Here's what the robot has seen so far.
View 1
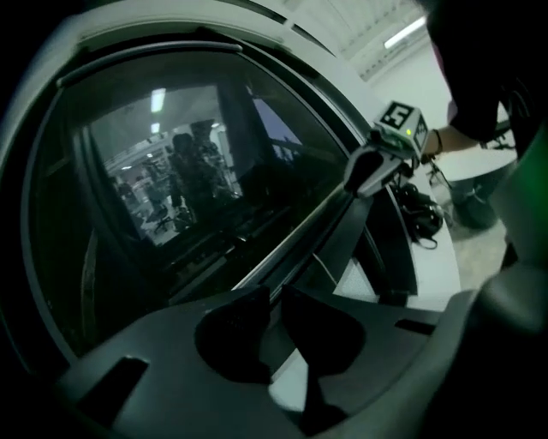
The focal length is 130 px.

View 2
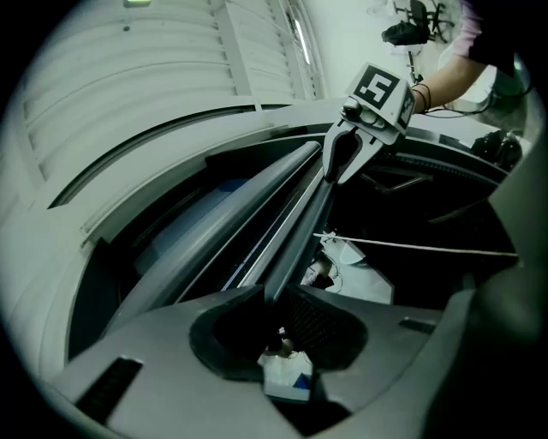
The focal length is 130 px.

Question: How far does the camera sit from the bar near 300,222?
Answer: 15 cm

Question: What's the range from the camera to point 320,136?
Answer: 37 cm

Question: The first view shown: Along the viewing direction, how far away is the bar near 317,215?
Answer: 23 cm

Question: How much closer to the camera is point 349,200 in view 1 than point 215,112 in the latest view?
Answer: 60 cm

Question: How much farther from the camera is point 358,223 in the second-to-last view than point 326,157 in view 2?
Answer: 8 cm

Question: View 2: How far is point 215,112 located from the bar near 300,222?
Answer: 135 cm

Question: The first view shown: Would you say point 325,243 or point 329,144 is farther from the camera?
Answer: point 329,144

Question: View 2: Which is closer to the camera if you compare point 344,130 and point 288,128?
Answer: point 344,130

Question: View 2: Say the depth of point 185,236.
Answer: 14 cm

